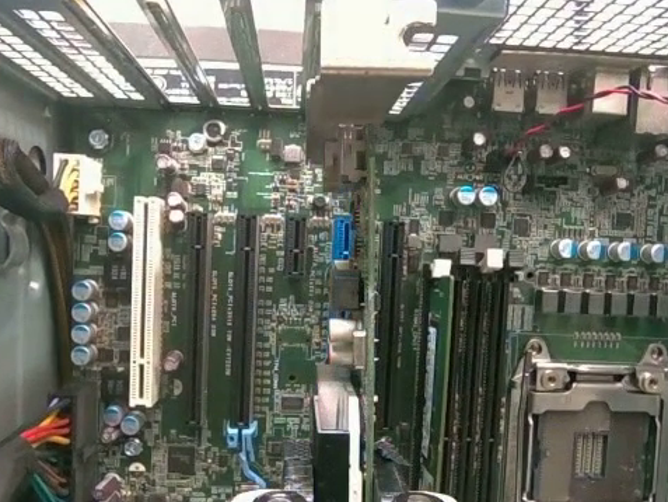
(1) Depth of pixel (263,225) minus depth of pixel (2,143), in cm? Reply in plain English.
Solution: About 6.4 centimeters further away.
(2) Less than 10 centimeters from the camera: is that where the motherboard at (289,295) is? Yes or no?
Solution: No.
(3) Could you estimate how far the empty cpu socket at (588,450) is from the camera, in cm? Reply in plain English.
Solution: Estimated at 24.5 centimeters.
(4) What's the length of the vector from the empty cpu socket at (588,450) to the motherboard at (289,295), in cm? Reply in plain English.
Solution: I'd say 15.2 centimeters.
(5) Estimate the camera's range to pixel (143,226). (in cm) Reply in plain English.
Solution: About 22.0 centimeters.
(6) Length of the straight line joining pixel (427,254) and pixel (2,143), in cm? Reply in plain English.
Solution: I get 16.6 centimeters.
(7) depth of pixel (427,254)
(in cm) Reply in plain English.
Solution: Roughly 24.3 centimeters from the viewpoint.
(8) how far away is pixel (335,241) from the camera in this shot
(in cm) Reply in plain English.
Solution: The camera is 23.3 centimeters from pixel (335,241).
